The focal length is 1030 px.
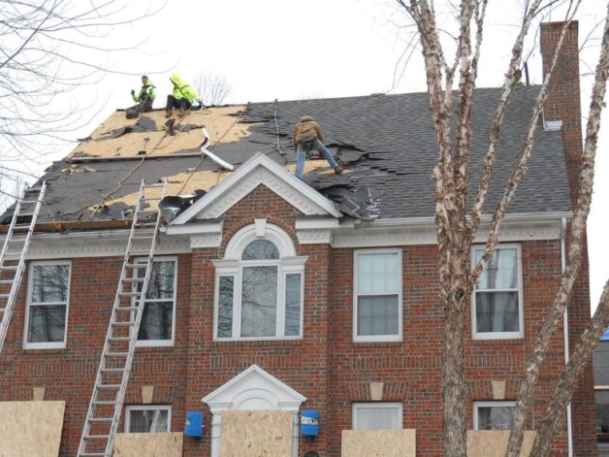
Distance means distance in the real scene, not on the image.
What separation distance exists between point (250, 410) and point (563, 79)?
30.6 feet

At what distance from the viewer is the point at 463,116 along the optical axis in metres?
11.9

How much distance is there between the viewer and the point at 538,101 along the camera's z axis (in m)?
12.2

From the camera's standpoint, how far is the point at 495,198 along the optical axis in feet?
59.0

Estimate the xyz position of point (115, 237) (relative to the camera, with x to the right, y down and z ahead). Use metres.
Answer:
(-3.38, 0.16, 18.63)

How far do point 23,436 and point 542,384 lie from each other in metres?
8.94

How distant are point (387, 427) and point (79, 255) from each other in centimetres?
651

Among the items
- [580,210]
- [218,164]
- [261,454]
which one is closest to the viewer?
[580,210]

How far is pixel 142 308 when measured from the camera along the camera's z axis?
17519 millimetres

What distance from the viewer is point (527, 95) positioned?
21914 millimetres

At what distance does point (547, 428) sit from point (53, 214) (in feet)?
38.6

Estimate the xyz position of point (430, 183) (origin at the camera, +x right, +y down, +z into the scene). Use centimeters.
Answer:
(229, -81, 1878)

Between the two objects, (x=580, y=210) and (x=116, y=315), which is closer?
(x=580, y=210)

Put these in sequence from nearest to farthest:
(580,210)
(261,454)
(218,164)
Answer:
(580,210), (261,454), (218,164)

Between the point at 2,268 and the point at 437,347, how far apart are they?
7.74 m

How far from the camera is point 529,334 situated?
55.2ft

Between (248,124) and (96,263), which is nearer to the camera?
(96,263)

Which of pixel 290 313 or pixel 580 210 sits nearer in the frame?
pixel 580 210

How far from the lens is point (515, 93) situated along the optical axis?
22075 millimetres

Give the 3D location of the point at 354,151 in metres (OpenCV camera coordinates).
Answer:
(0.99, -1.51, 20.40)

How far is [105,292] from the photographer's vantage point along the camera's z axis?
1885 centimetres

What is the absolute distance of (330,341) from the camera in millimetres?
17541

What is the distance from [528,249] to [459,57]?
5.92m
